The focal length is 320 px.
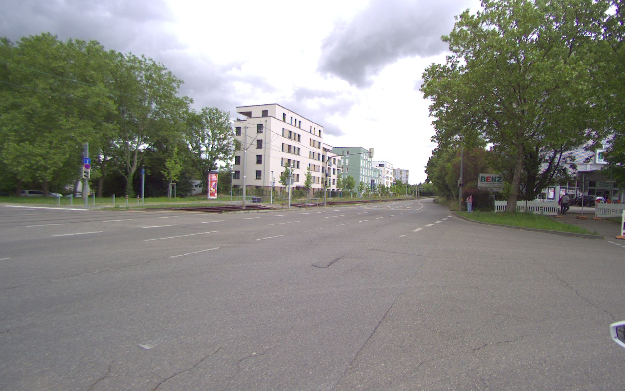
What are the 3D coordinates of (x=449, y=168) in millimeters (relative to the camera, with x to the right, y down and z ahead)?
(16785, -3549, 40144)

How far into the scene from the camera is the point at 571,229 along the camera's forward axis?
547 inches

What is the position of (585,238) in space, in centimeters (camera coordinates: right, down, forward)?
(1000, 146, 1186)

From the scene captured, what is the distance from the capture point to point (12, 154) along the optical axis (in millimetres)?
28584

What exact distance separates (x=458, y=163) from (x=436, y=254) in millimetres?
30141

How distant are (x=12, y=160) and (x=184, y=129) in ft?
80.9

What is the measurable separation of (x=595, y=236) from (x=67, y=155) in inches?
1660

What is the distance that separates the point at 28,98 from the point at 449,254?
37623 millimetres

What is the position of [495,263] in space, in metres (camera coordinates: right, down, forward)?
(3.90, 1.36, 6.92)

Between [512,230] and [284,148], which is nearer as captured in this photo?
[512,230]

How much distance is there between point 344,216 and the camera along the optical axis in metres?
18.7

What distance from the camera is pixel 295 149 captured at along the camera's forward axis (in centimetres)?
7105

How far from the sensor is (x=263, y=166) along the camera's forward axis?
2420 inches

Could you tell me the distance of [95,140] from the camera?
3442cm

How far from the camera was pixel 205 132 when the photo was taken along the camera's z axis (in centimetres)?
5770

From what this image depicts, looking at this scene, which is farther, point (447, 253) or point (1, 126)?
point (1, 126)

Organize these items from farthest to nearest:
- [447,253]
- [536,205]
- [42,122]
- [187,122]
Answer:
1. [187,122]
2. [42,122]
3. [536,205]
4. [447,253]

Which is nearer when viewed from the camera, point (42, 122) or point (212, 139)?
point (42, 122)

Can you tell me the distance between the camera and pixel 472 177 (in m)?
36.1

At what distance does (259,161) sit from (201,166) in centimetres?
1242

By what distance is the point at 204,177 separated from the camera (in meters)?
55.3

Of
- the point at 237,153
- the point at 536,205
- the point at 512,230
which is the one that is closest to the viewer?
the point at 512,230

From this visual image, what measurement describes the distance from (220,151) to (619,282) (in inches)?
2231
